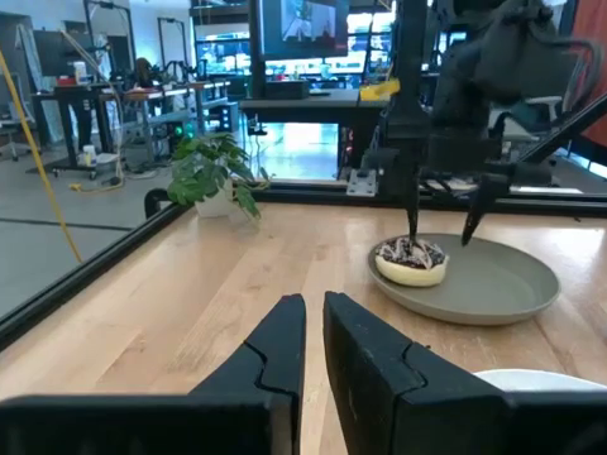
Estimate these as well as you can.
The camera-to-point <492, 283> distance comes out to 46.1 cm.
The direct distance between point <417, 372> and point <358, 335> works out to 1.6 cm.
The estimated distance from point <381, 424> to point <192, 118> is 410.7 cm.
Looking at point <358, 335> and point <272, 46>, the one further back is point <272, 46>.
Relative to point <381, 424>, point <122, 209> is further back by 269.4 cm.
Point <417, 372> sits 6.5 cm from the camera.
